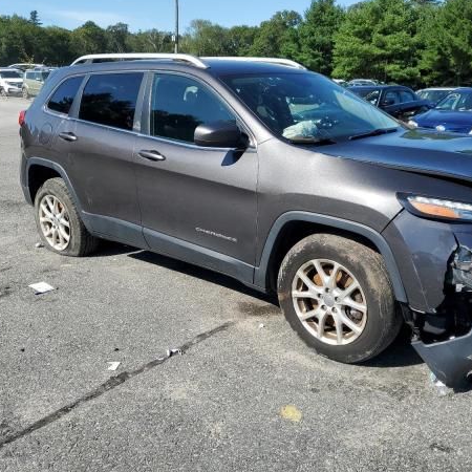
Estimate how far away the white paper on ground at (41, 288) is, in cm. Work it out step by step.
Endpoints: (28, 285), (55, 288)
True size ≈ 22.4 cm
Apparent size = √((55 - 28)² + (288 - 285)²) = 27 px
Focal length ≈ 560 px
Depth = focal length · true size / apparent size = 560 · 22.4 / 27 = 464.6 cm
